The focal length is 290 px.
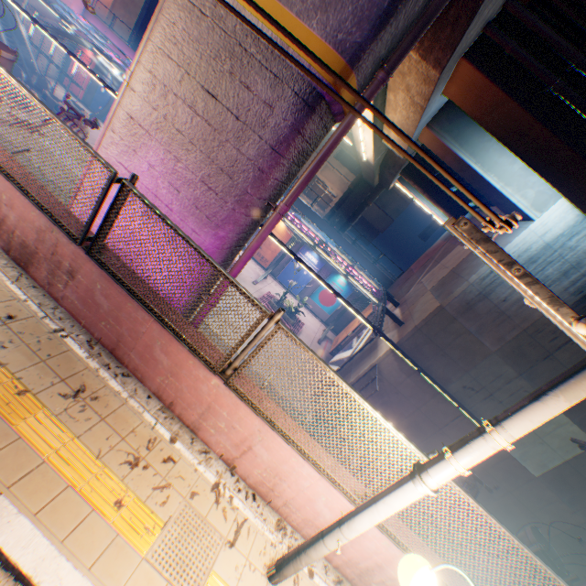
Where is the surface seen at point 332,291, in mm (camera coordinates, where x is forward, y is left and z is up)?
(12797, -1740, 60)

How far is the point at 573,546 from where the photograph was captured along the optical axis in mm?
14406

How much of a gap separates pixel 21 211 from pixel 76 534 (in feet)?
13.3

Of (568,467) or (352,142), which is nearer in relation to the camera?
(568,467)

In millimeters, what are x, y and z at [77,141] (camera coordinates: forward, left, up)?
(3582, 2636, 1853)

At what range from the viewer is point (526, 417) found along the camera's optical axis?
2312mm

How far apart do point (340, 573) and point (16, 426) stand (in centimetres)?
444

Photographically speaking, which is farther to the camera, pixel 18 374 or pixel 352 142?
pixel 352 142

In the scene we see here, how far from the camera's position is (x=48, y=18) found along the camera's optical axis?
83.6ft

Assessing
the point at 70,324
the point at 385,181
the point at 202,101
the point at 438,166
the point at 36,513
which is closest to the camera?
the point at 438,166

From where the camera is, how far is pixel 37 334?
383cm

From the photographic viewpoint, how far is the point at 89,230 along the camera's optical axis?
3.84m

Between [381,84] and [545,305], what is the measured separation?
14.6 ft

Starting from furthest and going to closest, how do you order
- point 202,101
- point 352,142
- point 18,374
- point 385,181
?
point 385,181
point 352,142
point 202,101
point 18,374

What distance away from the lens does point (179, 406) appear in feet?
13.6

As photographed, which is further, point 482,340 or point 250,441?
point 482,340

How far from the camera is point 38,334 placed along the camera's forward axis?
384 cm

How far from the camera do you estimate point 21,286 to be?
164 inches

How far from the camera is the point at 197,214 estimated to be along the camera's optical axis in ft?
17.1

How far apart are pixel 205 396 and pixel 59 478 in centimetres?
163

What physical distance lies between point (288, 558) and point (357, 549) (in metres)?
1.11

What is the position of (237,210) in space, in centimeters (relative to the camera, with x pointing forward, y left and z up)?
(507, 96, 144)

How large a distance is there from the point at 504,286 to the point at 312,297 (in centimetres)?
1647
